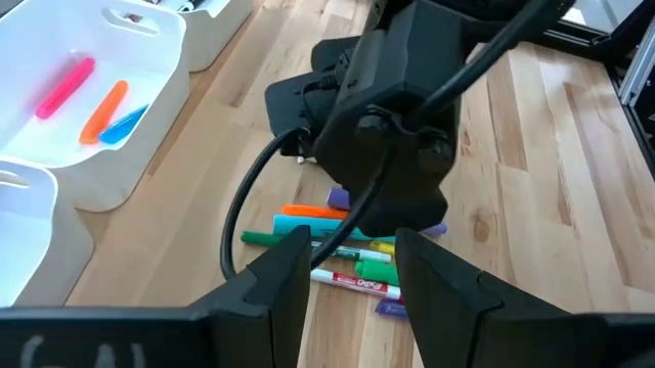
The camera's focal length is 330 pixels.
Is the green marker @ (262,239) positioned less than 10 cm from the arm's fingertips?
No.
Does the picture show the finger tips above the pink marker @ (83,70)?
No.
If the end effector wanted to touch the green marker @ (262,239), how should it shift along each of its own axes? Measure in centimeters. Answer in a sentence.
You'd move 7.0 cm to the left, 8.9 cm down and 16.4 cm forward.
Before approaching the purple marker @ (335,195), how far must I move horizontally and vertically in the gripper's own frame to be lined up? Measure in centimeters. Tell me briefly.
You'd move 0.6 cm to the left and 6.3 cm down.
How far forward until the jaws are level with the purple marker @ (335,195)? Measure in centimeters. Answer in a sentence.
Measured along the approach axis, the fingertips are short of the purple marker @ (335,195) by 20.5 cm.
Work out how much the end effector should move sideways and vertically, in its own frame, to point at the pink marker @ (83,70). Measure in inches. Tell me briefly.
Shift 10.9 in to the left and 2.1 in up.
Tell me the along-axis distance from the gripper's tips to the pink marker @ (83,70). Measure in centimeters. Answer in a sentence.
The forward offset of the pink marker @ (83,70) from the gripper's fingertips along the gripper's axis is 27.8 cm.
